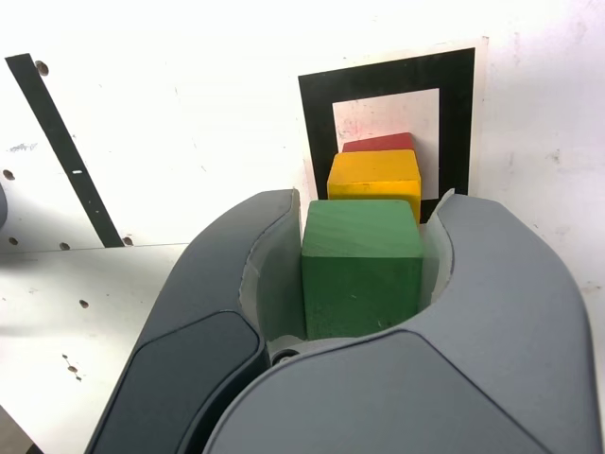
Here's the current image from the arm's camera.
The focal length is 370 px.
The red cube at pixel (378, 143): more than 110 mm from the lens or not? Yes or no?
Answer: Yes
Please tell me whether the narrow black strip at pixel (60, 148) or the spot at (481, 41) is farther from the camera.
Answer: The narrow black strip at pixel (60, 148)
how much farther is the spot at (112, 95) compared to the spot at (502, 32)
Answer: 52 mm
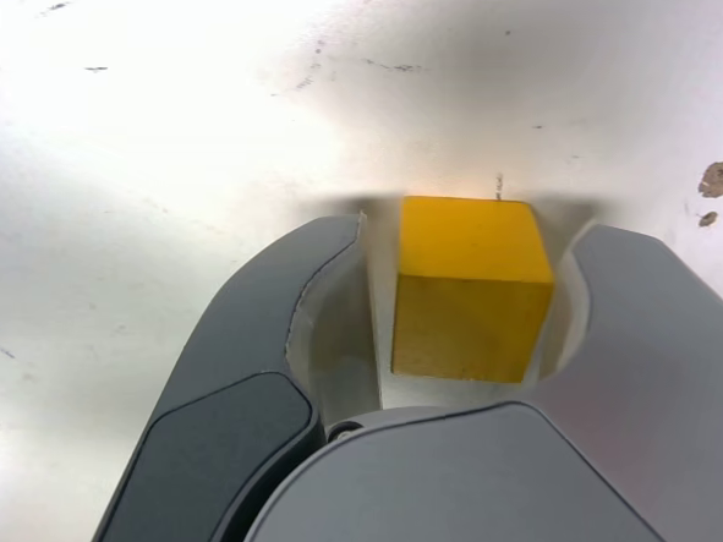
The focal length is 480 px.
The small matte yellow cube at pixel (471, 290): more than 200 mm from the lens or not? Yes or no?
Answer: No
Please tell me whether the spot at (587, 196) or the spot at (458, 248) is farther from the camera.
Answer: The spot at (587, 196)
how much farther is the spot at (129, 449) compared to the spot at (450, 59)
Answer: 144 mm
